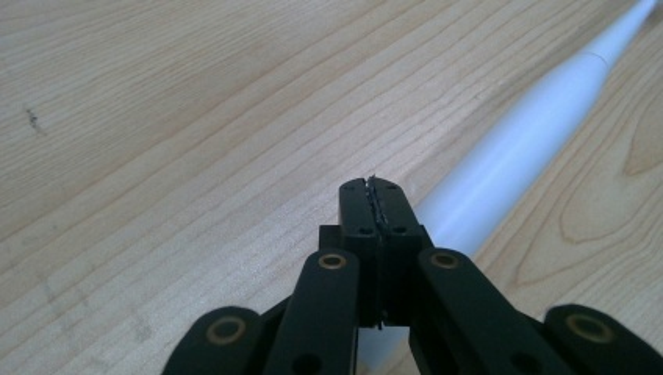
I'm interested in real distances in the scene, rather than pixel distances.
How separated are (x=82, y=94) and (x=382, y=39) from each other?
0.136 meters

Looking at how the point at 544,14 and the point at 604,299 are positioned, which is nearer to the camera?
the point at 604,299

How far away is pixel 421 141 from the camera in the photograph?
14.3cm

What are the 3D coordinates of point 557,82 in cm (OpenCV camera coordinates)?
(9.9, -4.7, 14.8)

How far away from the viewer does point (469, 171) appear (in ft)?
0.429

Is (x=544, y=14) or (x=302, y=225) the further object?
(x=544, y=14)

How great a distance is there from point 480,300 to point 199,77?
142mm

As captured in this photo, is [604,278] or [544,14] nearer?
[604,278]

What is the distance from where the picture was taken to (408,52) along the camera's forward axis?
0.158 metres

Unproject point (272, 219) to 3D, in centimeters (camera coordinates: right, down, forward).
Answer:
(-2.3, 1.2, 13.1)

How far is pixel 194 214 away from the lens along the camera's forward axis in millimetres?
131

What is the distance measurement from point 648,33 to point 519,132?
9.8 centimetres

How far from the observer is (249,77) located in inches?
5.94

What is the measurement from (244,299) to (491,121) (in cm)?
12.5

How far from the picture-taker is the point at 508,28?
16.4cm

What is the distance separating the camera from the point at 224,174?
0.446 feet

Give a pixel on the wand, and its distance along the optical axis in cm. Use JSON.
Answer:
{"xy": [532, 141], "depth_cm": 13.5}

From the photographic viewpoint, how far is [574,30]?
0.165m
